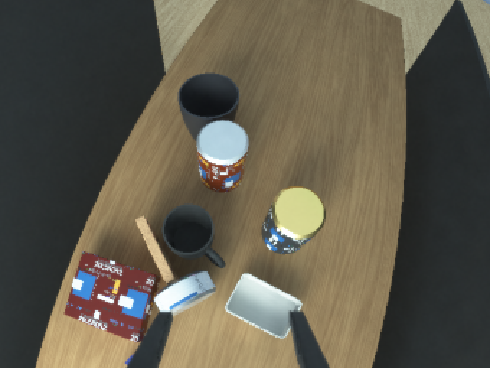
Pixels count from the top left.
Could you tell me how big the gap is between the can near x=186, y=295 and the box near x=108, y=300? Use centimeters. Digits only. 1.0
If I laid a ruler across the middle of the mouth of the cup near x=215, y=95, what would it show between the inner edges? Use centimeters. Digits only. 9.2
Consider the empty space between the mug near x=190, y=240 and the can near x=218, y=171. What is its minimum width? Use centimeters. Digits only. 5.3
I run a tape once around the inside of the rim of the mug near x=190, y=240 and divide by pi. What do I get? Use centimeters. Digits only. 6.7
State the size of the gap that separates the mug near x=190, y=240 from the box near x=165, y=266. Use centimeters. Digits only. 1.1
